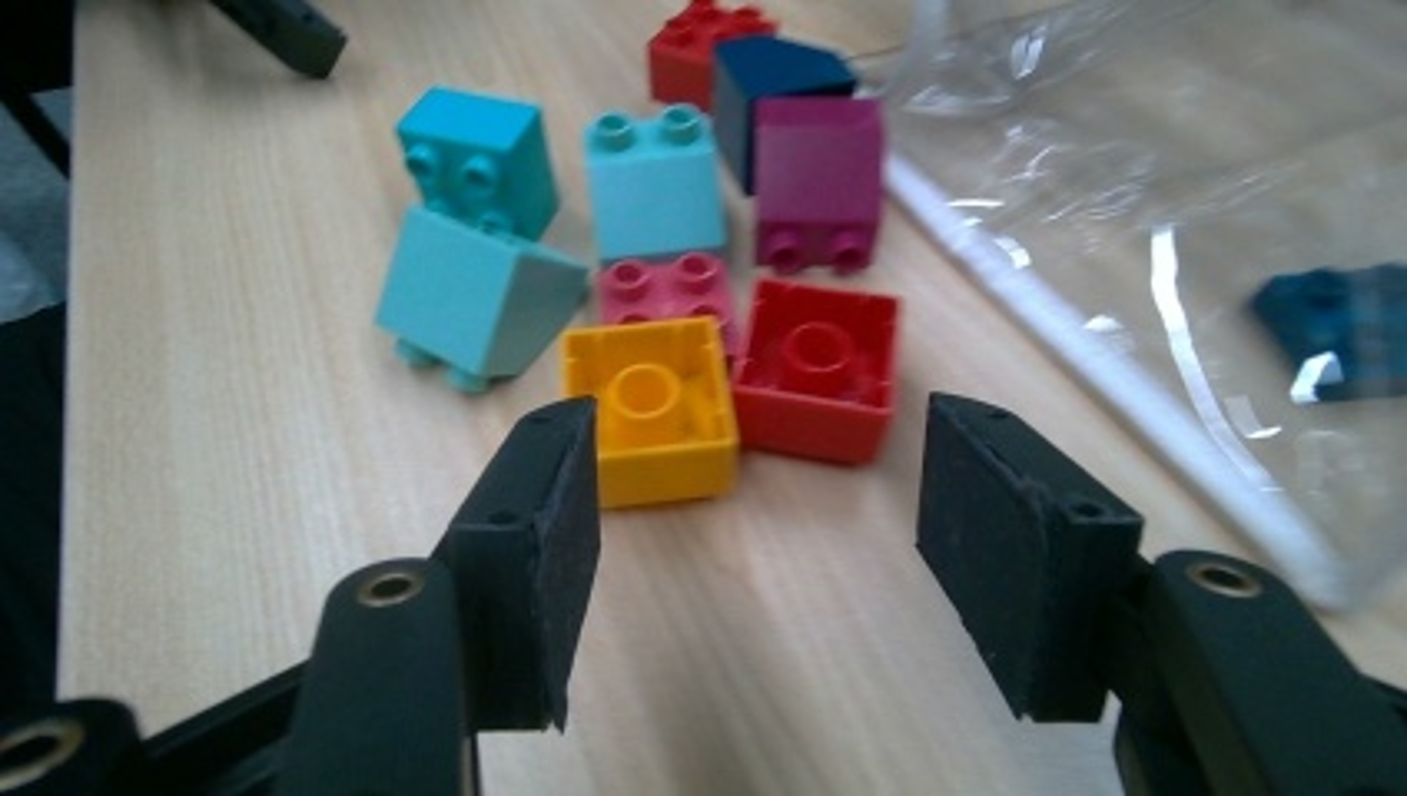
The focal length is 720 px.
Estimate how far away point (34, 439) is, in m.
0.239
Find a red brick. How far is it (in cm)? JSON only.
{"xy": [814, 366], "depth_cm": 15.7}
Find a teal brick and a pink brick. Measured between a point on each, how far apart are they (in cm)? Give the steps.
Teal brick: pixel (476, 154), depth: about 17.4 cm
Pink brick: pixel (665, 290), depth: about 17.4 cm
Gap across the image: about 5.7 cm
Depth gap = 17.4 - 17.4 = 0.0 cm
Total distance = sqrt(gap across the image^2 + depth gap^2) = sqrt(5.7^2 + 0.0^2) = 5.7 cm
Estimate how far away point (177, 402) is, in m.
0.167
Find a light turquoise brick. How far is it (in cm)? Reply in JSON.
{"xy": [476, 293], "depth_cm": 15.5}
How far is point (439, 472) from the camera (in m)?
0.156
